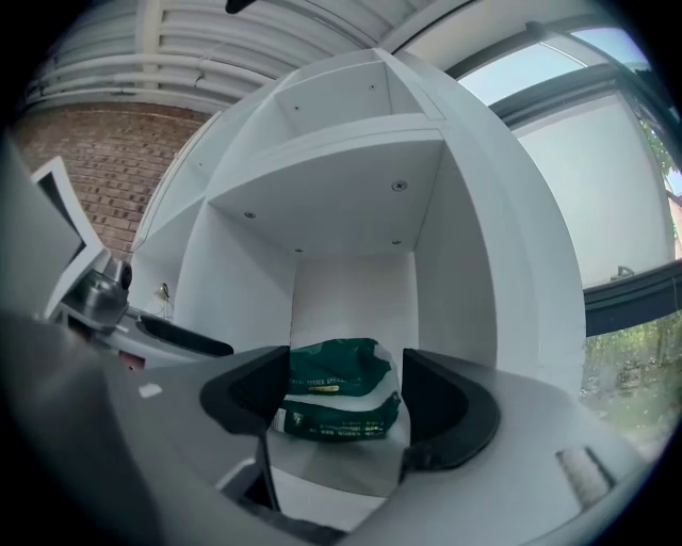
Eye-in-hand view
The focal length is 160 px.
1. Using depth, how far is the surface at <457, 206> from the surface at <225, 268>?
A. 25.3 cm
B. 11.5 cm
A
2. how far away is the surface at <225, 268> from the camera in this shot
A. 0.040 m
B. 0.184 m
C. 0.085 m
B
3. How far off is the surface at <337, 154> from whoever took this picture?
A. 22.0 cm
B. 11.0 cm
B
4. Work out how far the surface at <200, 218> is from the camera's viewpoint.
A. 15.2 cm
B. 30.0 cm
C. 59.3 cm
A
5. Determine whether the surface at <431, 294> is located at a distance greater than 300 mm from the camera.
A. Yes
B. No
B
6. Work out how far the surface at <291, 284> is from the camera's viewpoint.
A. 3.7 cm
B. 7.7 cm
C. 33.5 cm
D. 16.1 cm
C
